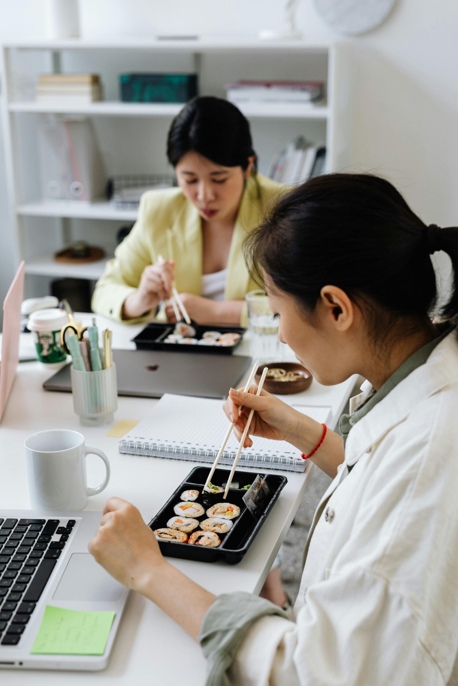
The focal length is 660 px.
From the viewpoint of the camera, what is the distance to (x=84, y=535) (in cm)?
89

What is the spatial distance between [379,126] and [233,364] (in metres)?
1.76

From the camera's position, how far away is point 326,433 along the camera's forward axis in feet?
3.63

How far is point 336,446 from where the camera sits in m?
1.10

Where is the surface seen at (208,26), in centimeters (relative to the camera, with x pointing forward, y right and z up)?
(292, -9, 140)

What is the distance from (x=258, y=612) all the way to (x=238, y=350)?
997mm

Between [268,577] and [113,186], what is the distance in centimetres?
212

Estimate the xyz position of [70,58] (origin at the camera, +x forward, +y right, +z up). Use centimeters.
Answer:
(319, -77, 138)

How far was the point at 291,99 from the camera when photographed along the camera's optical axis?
2.56m

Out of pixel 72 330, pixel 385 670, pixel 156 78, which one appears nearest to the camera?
pixel 385 670

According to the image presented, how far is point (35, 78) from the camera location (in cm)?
309

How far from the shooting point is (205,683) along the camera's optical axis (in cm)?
66

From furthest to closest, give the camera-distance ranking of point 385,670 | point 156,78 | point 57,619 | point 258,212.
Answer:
point 156,78, point 258,212, point 57,619, point 385,670

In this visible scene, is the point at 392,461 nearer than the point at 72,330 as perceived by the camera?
Yes

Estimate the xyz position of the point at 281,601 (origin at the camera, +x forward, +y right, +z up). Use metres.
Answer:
(1.61, 0.13, -0.63)

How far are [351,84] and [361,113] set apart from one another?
0.15 m

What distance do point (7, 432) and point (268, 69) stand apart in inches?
90.0

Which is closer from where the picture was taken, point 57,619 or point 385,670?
point 385,670

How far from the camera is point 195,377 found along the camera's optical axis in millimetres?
1458

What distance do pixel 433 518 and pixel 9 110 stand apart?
2772mm

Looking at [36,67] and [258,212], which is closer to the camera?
[258,212]

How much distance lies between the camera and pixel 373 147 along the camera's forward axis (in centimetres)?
287

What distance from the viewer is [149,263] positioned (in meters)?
2.16
